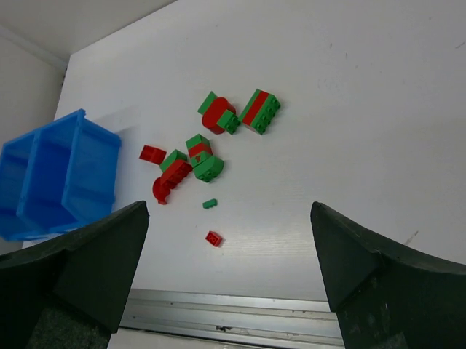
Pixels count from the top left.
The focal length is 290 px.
Operator: Should an alarm that triggers when the red-and-green block at (263, 107) is right of the gripper in the camera view stay silent?
Options: no | yes
Robot: no
Operator: To push the green brick at (175, 154) closer to the red-and-green block at (263, 107), which way in the camera image should the gripper shove it, right or left?
Options: left | right
Robot: right
